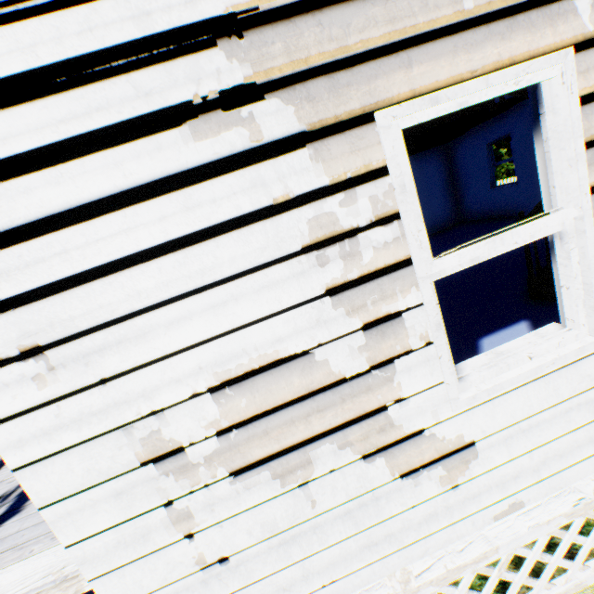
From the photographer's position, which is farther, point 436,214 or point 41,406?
point 436,214

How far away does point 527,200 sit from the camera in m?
9.31

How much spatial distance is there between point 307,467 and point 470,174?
41.6 feet

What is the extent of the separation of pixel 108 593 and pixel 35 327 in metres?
1.43

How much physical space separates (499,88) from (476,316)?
12.9ft

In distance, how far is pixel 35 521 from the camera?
3586 mm

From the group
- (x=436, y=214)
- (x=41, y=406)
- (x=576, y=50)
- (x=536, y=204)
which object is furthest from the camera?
(x=436, y=214)

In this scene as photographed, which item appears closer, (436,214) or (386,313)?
(386,313)

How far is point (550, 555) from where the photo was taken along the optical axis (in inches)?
85.5

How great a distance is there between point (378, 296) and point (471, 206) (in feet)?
40.9

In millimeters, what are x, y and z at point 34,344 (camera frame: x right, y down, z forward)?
(-1114, 203, 1262)

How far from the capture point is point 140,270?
128 centimetres

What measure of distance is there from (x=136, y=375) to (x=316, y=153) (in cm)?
129

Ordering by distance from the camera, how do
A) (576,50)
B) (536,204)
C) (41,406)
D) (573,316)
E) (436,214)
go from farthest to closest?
1. (436,214)
2. (536,204)
3. (573,316)
4. (576,50)
5. (41,406)

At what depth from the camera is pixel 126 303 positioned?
50.9 inches

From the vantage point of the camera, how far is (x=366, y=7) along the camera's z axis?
4.09 ft

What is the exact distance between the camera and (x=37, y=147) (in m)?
1.14

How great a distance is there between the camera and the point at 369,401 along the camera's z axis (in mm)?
1579

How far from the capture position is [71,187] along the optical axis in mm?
1184

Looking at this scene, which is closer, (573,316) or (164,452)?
(164,452)

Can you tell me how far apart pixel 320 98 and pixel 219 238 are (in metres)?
0.74

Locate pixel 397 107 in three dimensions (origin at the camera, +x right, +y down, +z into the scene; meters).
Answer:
(0.45, -0.85, 1.32)

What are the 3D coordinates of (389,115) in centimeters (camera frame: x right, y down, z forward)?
(41, -81, 132)
